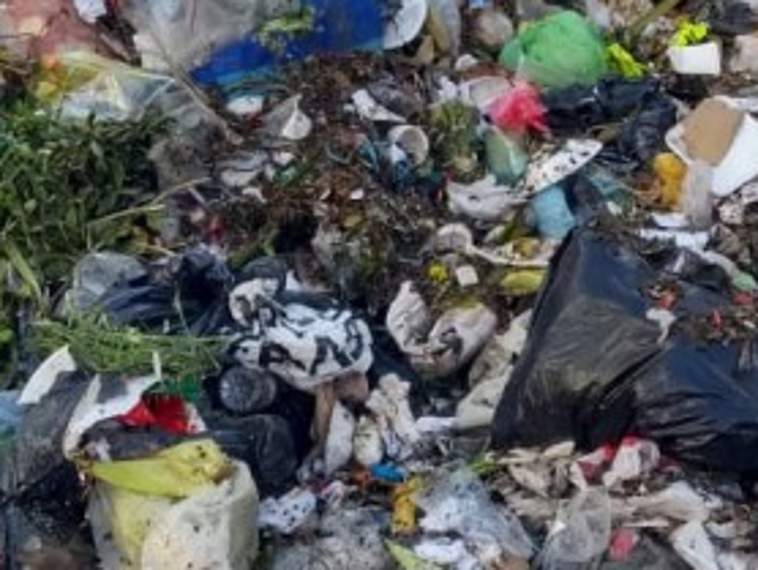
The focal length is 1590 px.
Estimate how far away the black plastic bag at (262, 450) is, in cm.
304.1
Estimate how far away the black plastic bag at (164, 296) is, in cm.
345.1
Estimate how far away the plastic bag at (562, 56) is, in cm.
435.2
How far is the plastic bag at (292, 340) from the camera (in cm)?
324.2
